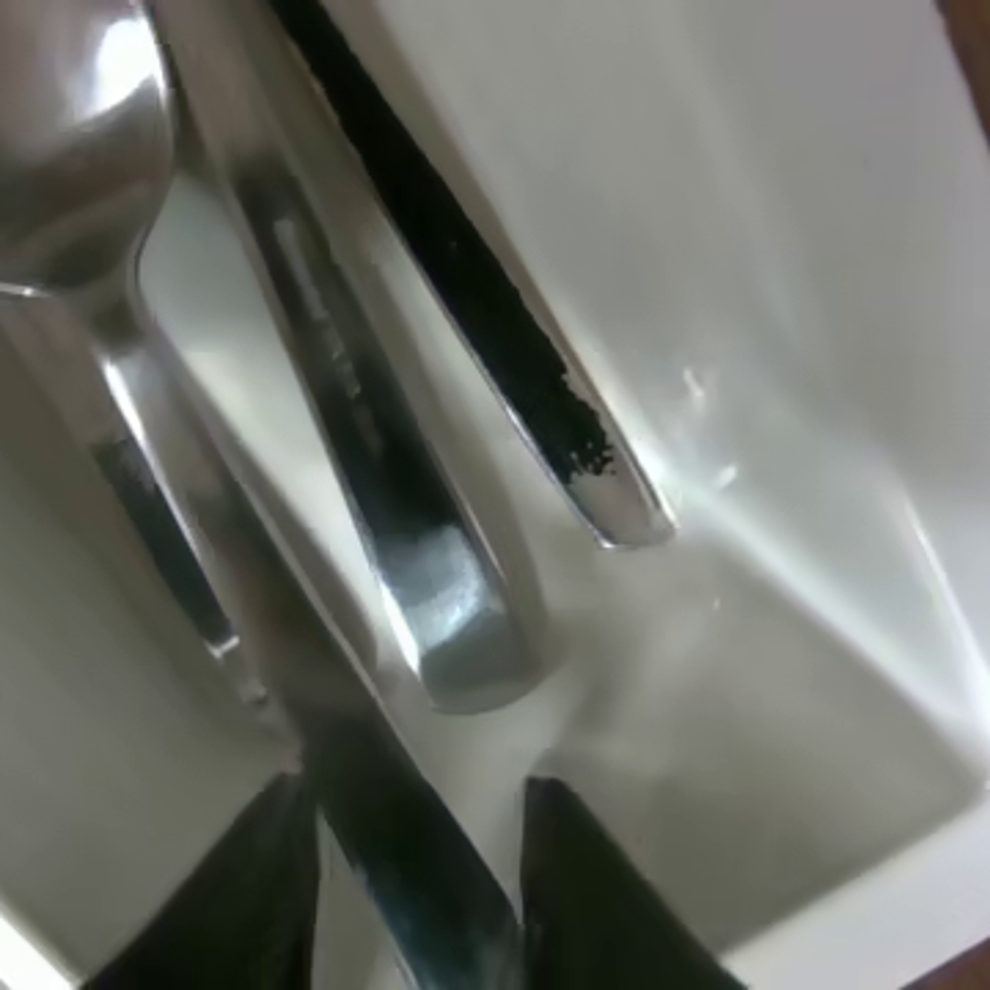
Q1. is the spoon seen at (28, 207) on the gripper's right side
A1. No.

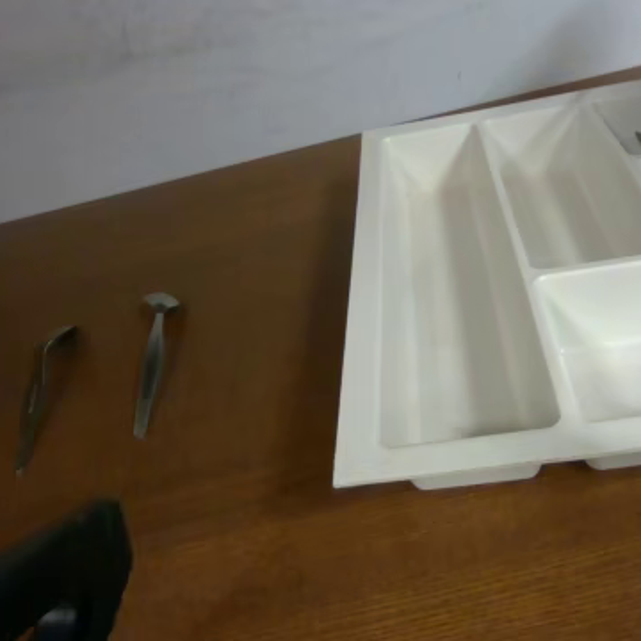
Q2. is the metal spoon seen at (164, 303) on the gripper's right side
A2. No.

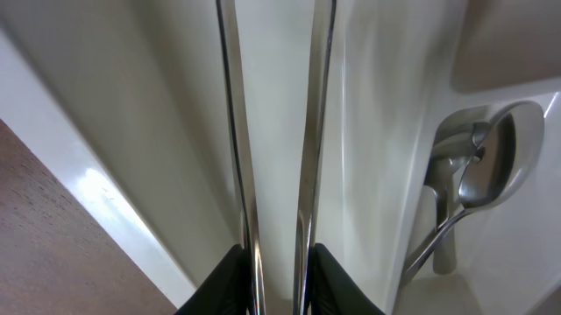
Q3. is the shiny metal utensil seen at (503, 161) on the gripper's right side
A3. Yes.

